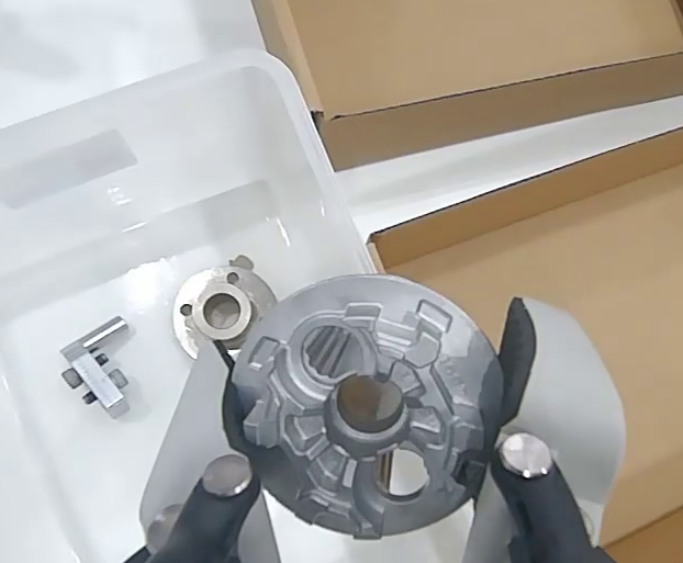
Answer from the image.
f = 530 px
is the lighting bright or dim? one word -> Bright
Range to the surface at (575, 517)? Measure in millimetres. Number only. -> 74
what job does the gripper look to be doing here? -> It seems to be moving metal parts between a plastic bin and cardboard boxes.
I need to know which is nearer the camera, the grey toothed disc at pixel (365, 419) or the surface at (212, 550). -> surface at (212, 550)
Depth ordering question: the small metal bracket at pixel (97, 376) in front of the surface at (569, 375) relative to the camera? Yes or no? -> No
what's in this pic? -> A two-fingered gripper is holding a round grey metal part over a clear plastic bin with other metal parts in it, next to cardboard boxes.
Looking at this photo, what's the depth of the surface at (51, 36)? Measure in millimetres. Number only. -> 325
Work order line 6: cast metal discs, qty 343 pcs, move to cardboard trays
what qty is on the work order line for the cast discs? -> The work order lists 343 pcs.
